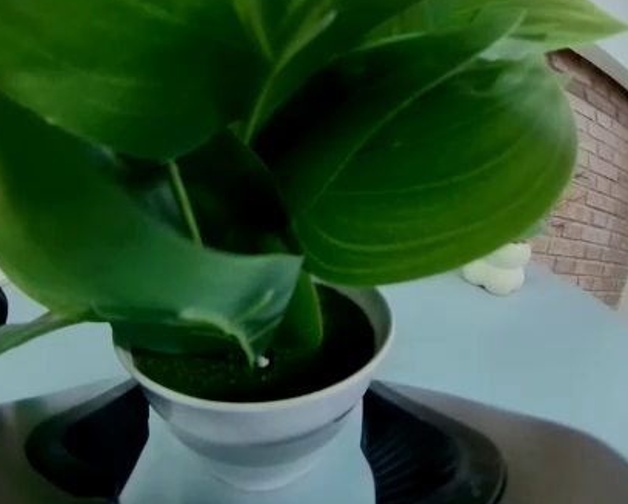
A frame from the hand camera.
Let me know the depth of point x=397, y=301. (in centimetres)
about 29.5cm
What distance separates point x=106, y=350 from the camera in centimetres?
about 15.0cm
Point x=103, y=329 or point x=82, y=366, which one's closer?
point x=82, y=366
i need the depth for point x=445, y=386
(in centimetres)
about 16.3cm
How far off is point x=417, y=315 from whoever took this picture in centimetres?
about 26.5cm
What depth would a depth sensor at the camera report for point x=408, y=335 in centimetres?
about 22.7cm
